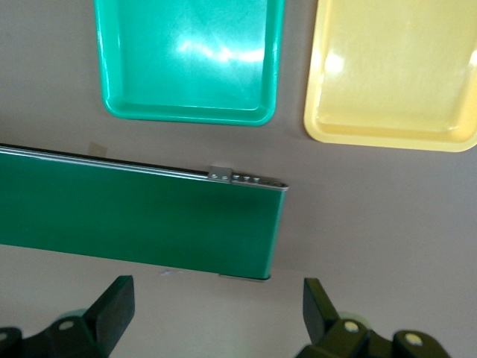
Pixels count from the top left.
What's the forward offset of the green tray at (181, 60) from the fingertips along the tool axis?
Roughly 28.2 centimeters.
How far must the jaws travel forward to reach the level of the yellow tray at (393, 80)?
Roughly 27.3 centimeters.
the move, not forward, that aims the claw at the green tray at (181, 60)?
7.3 centimeters to the left, 20.4 centimeters up.
Gripper needs to face the yellow tray at (393, 80). What's the shift across and up/down?
23.6 centimeters to the right, 17.5 centimeters up.
